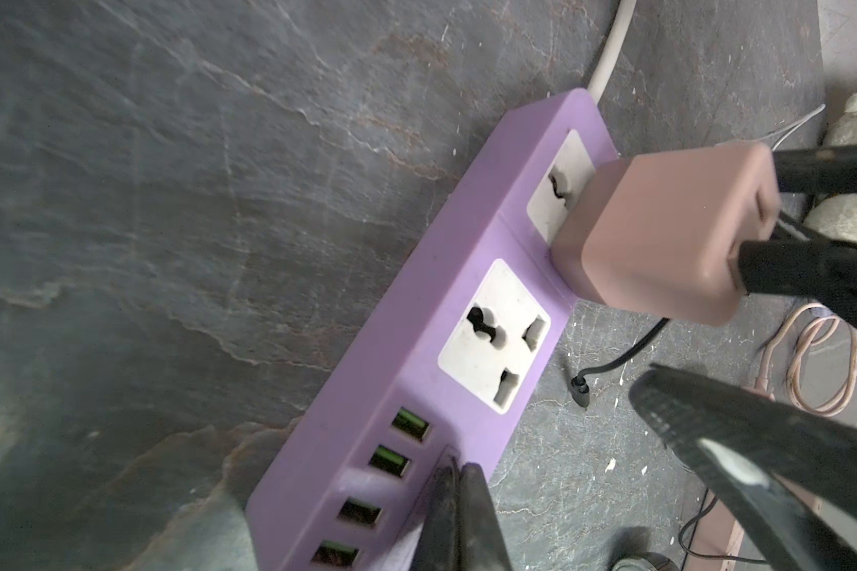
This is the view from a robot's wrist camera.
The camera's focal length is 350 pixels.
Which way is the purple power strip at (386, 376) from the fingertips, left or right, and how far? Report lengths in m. left 0.018m
